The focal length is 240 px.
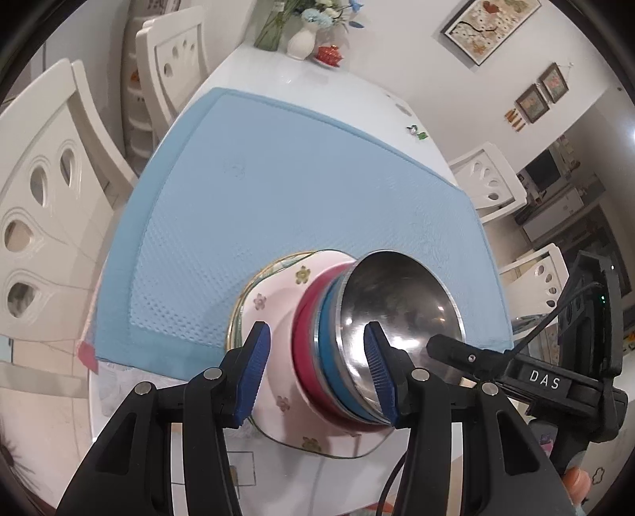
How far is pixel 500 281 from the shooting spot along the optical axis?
49.9 cm

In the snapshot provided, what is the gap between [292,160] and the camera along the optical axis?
1.143 feet

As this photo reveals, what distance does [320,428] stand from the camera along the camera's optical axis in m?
0.17

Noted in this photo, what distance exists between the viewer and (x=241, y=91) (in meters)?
0.39

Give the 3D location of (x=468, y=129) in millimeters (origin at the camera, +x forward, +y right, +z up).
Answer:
(1018, 867, 766)

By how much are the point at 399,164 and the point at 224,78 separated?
46.0 centimetres

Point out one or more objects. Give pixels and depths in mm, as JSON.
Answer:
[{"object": "top bowl", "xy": [401, 302], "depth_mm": 181}, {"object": "flowered plate", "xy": [278, 318], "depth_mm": 203}]

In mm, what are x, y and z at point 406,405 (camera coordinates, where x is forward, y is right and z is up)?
(67, 30, -47)

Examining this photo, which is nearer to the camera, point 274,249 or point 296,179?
point 274,249

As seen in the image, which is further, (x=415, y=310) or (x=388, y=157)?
(x=388, y=157)

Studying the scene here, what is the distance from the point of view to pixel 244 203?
279 millimetres

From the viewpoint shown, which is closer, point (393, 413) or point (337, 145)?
point (393, 413)

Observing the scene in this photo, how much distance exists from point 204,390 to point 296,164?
0.34 meters

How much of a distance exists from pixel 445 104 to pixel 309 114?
960 millimetres

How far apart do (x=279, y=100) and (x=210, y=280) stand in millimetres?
435

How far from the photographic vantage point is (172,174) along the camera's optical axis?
0.25 m

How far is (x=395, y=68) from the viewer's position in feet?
2.53

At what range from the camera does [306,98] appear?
0.50m
